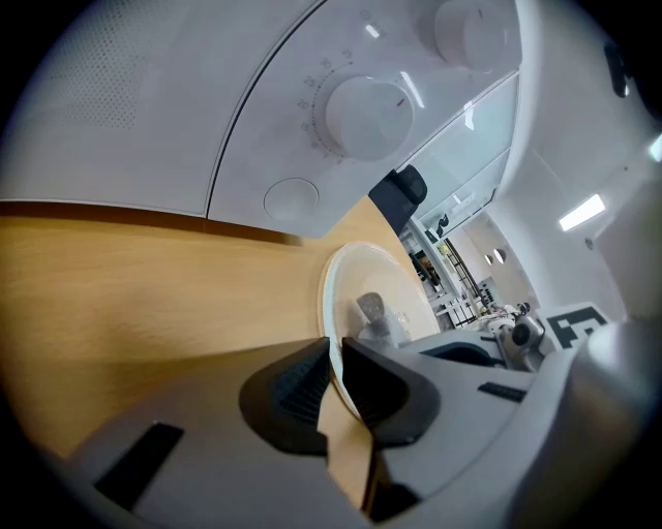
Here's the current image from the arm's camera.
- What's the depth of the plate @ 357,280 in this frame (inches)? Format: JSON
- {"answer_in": 7.2}
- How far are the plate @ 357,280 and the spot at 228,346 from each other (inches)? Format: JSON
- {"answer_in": 5.7}
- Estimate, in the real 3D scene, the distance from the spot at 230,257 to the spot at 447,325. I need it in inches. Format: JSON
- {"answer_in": 149.6}
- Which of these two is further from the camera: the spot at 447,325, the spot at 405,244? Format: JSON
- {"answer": "spot at 447,325"}
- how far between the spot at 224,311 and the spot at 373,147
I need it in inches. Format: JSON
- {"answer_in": 4.7}
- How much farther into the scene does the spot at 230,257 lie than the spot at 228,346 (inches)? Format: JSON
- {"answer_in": 1.1}
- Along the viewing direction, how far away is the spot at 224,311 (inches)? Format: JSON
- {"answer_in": 3.2}
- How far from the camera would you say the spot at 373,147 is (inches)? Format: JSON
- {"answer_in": 2.5}
